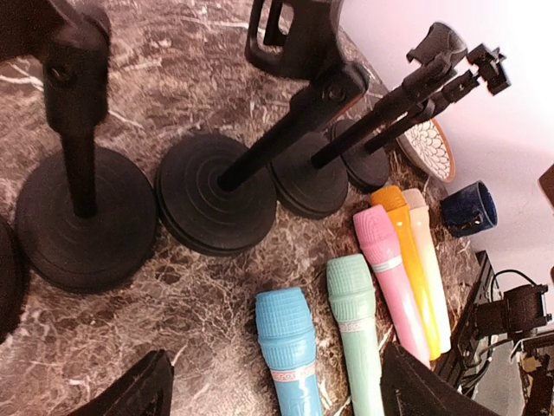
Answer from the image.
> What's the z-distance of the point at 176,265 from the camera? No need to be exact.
The point at 176,265 sits about 0.22 metres away.
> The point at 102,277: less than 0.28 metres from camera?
yes
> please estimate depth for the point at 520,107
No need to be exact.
Maybe 0.42 metres.
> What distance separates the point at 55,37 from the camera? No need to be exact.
I'd estimate 0.06 metres.
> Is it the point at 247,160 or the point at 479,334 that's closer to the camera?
Closer: the point at 247,160
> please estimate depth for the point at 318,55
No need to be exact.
0.12 metres from the camera.
